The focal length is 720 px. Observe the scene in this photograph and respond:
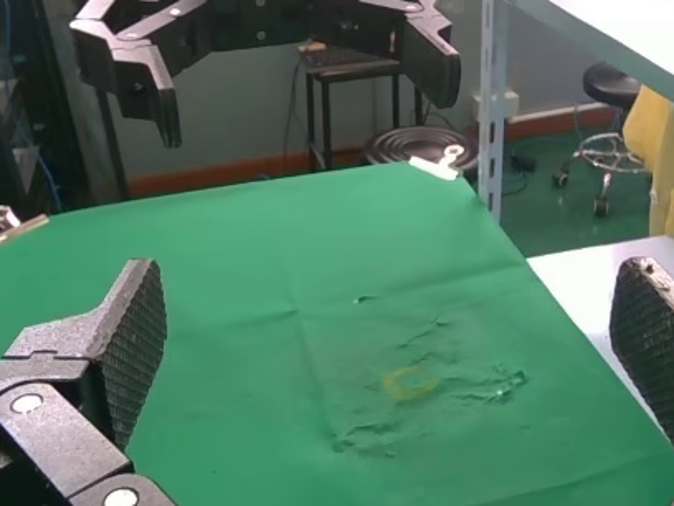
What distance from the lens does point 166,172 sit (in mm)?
2583

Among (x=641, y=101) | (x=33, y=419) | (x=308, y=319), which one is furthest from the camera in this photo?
(x=641, y=101)

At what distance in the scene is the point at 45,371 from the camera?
0.364ft

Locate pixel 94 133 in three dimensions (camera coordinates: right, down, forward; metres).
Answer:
(-0.797, -0.396, 2.381)

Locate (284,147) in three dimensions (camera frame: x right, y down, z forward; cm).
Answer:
(-18.6, -38.0, 260.4)

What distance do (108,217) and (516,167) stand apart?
1979 mm

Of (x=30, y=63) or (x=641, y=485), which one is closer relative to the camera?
(x=641, y=485)

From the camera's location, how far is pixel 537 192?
2477 millimetres

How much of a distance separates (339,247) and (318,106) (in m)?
1.728

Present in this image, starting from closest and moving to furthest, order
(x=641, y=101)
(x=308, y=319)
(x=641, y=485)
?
(x=641, y=485), (x=308, y=319), (x=641, y=101)

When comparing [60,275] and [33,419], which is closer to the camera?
[33,419]

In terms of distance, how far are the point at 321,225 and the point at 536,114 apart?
213.2 centimetres

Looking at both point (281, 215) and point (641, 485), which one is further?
point (281, 215)

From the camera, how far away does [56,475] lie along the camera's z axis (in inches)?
3.45

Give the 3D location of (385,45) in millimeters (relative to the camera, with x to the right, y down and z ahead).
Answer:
(21, -90, 310)

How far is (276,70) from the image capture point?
8.021 ft

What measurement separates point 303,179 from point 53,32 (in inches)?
62.32

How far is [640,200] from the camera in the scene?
2.415 m

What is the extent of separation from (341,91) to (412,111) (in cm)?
27.0

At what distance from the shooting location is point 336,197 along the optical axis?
0.906 metres

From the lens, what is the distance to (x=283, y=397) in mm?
627

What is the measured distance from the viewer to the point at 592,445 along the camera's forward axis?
56.5cm

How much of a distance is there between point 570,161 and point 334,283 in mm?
2060
